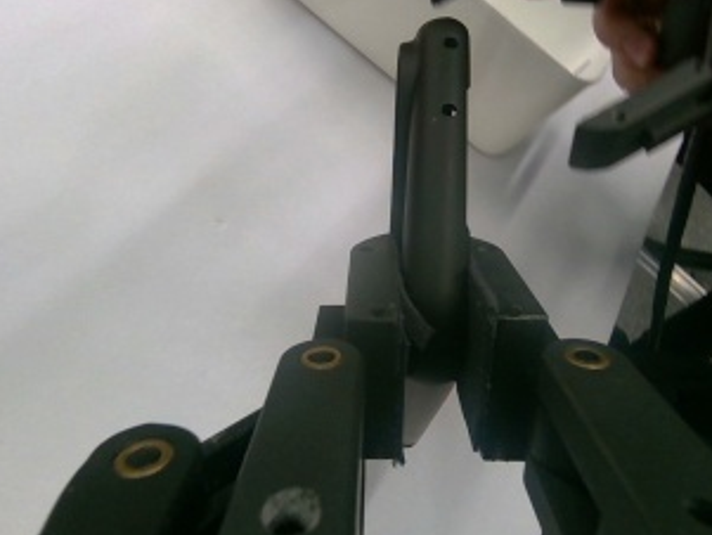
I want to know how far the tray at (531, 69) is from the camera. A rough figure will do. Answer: Roughly 30 cm
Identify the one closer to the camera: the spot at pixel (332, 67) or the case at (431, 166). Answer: The case at (431, 166)
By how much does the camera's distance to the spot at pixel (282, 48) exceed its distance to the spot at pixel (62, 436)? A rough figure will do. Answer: Roughly 12 cm
